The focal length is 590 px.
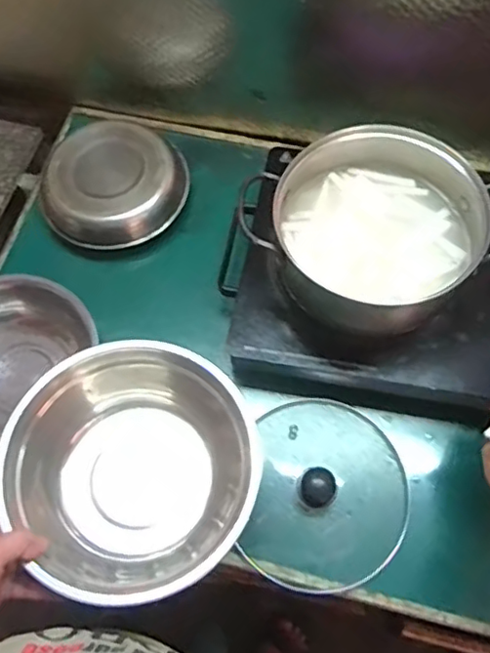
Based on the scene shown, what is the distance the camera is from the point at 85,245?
835 mm

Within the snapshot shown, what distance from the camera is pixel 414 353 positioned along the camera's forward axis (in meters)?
0.67

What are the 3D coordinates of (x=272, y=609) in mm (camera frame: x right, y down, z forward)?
(56, 566, 1173)

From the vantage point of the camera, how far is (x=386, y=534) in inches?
26.64

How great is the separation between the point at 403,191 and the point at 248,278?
0.695ft

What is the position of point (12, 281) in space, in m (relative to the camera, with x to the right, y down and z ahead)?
(-0.278, -0.054, 0.704)

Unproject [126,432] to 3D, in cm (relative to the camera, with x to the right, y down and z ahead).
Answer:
(-12.2, 11.0, 60.6)

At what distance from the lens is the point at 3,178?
2.935ft

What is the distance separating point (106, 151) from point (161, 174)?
0.271ft

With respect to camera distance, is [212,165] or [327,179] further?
[212,165]

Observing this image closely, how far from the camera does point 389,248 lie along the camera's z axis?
26.82 inches

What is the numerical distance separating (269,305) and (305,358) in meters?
0.08

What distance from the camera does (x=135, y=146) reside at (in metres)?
0.79

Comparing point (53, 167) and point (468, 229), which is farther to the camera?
point (53, 167)

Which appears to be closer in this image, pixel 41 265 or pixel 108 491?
pixel 108 491

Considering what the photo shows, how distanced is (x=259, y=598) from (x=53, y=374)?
0.81 m

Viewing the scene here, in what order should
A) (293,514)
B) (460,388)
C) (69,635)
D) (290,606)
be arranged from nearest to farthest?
1. (69,635)
2. (460,388)
3. (293,514)
4. (290,606)

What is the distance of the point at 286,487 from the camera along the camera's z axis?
0.72 meters

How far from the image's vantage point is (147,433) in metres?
0.61

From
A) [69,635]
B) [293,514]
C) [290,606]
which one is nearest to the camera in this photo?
[69,635]

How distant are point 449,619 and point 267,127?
700mm

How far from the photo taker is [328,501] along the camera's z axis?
64.7cm

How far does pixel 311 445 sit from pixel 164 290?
0.998ft
